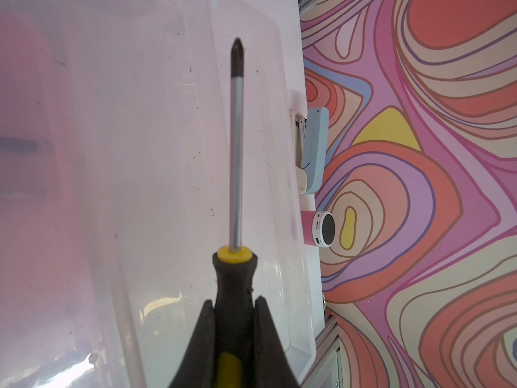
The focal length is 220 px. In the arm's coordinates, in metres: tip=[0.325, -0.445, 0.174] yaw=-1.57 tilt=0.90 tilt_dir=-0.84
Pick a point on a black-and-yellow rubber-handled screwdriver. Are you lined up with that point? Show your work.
Black-and-yellow rubber-handled screwdriver: at (235, 356)
Going straight down, the gripper lands at: (111, 258)
Offset right in the image ≈ -0.007 m (measured parallel to the ground, though from here the point appears right of the landing spot)
Offset up in the image ≈ -0.007 m
Image right, in the arm's axes = (cos(yaw), sin(yaw)) = (cos(-1.57), sin(-1.57)) = (0.001, -1.000)
Image up, in the arm's axes = (-sin(yaw), cos(yaw)) = (1.000, 0.001)
Move = offset right * image right + offset up * image up = -0.007 * (0.001, -1.000) + (-0.007) * (1.000, 0.001) = (-0.007, 0.007) m
Goal = tip + move = (0.325, -0.445) + (-0.007, 0.007) = (0.318, -0.438) m
Distance to move = sqrt((-0.007)^2 + 0.007^2) = 0.010 m
Lined up (within 0.02 m)? 0.010 < 0.02, so yes
